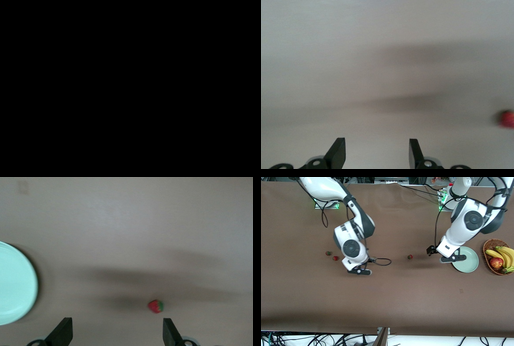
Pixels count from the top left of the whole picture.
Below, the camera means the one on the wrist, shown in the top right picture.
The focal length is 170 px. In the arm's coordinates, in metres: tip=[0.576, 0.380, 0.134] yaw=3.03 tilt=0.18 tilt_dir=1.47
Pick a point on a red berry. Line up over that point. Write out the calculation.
Red berry: at (511, 119)
Going straight down, the gripper lands at: (382, 95)
Offset right in the picture ≈ 0.231 m
Offset up in the picture ≈ -0.046 m
Picture right, in the arm's axes = (cos(yaw), sin(yaw)) = (cos(3.03), sin(3.03)) = (-0.994, 0.111)
Picture up, in the arm's axes = (-sin(yaw), cos(yaw)) = (-0.111, -0.994)
Move = offset right · picture right + offset up · picture up = 0.231 · (-0.994, 0.111) + (-0.046) · (-0.111, -0.994) = (-0.225, 0.071) m
Goal = tip + move = (0.576, 0.380) + (-0.225, 0.071) = (0.351, 0.451) m
Length of the move = √((-0.225)² + 0.071²) = 0.236 m
Lined up already (within 0.02 m)? 0.236 ≥ 0.02, so no
